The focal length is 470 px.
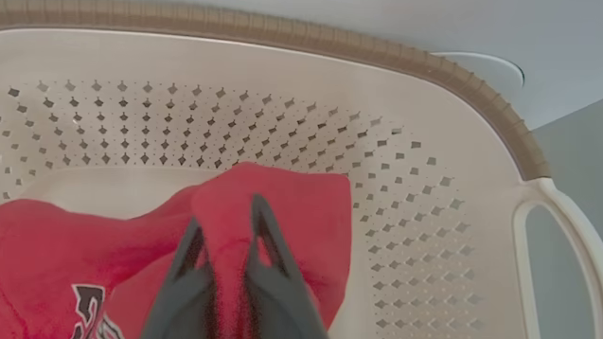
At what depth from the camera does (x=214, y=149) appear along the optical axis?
0.903ft

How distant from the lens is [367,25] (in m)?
0.205

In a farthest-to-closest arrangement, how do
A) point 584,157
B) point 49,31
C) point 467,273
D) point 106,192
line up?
point 584,157, point 106,192, point 467,273, point 49,31

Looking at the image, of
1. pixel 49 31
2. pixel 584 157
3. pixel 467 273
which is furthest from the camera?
pixel 584 157

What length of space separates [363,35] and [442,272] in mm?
112

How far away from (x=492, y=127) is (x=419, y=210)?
5.5 centimetres

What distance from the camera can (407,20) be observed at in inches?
7.97

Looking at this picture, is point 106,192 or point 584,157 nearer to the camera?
point 106,192

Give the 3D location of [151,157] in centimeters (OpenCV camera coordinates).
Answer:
(-9.2, -0.6, 27.8)

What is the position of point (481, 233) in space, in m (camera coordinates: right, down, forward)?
(0.074, 0.026, 0.208)

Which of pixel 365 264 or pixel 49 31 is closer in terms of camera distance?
pixel 49 31

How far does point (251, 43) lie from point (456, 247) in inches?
4.97

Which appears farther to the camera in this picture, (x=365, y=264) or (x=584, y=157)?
(x=584, y=157)

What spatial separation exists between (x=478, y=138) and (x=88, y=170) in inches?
8.50

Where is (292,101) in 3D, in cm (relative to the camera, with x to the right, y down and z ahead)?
(-0.5, -3.3, 23.0)

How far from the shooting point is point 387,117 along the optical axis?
224mm

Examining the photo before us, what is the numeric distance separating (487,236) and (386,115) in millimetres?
66

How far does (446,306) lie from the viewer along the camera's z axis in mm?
222

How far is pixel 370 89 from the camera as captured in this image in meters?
0.215

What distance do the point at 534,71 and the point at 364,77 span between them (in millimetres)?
102

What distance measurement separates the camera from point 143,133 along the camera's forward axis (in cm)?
25.3

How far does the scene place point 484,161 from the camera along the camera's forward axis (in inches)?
7.96

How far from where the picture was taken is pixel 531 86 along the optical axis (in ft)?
0.894
